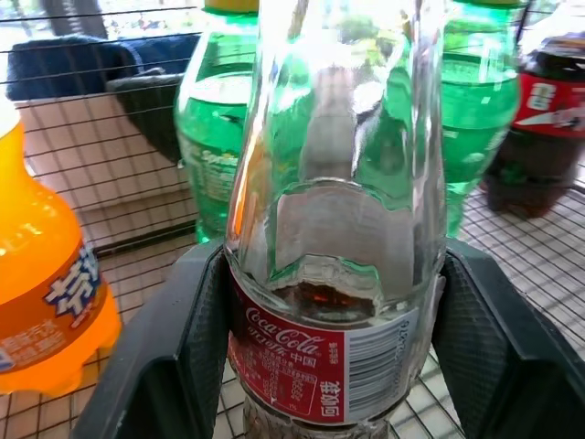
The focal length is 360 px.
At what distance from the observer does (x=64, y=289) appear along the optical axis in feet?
0.52

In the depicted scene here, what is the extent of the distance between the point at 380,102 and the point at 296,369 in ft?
0.18

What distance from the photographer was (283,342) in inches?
2.86

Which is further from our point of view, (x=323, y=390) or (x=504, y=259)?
(x=504, y=259)

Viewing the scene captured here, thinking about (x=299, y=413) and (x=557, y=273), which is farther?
(x=557, y=273)

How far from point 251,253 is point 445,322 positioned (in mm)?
43

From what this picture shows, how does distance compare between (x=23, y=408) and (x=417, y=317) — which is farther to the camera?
(x=23, y=408)

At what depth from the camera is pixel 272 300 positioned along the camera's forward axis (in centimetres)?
7.2

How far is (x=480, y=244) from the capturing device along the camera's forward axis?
0.978 feet

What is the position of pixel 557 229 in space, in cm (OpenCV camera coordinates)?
(22.7, 0.8, 30.8)

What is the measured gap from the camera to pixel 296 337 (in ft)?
0.23

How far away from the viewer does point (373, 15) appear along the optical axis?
0.208 ft

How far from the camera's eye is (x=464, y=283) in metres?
0.07

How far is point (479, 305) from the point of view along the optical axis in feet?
0.22

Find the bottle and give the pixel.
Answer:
[333,274]

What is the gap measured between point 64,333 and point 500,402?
17.6cm

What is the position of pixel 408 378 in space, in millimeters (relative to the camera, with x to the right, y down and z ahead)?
(25, 34, 78)

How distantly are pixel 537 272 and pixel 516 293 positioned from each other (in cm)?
24.9
